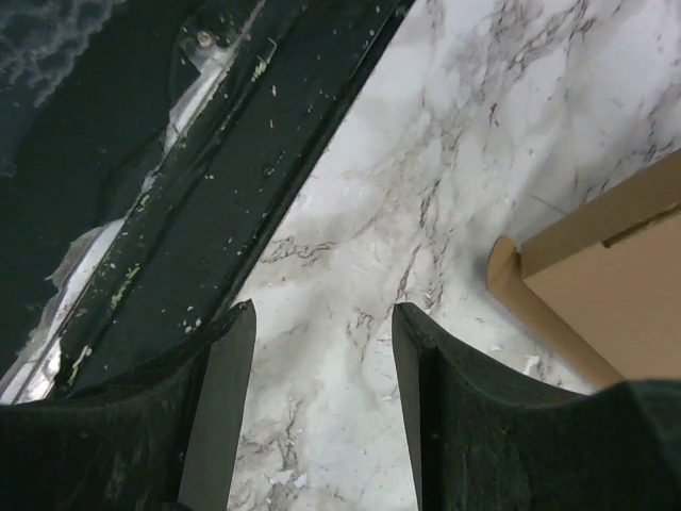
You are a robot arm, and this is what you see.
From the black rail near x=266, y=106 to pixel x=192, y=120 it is four centimetres.
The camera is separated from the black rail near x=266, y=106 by twenty-three centimetres.
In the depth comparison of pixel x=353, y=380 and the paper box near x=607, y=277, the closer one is the paper box near x=607, y=277.
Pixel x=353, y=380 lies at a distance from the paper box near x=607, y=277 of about fourteen centimetres.
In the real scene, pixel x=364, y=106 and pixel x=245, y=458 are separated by twenty-one centimetres, point to point.
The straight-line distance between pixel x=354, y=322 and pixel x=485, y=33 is nineteen centimetres.
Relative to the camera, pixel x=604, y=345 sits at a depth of twenty-two centimetres.
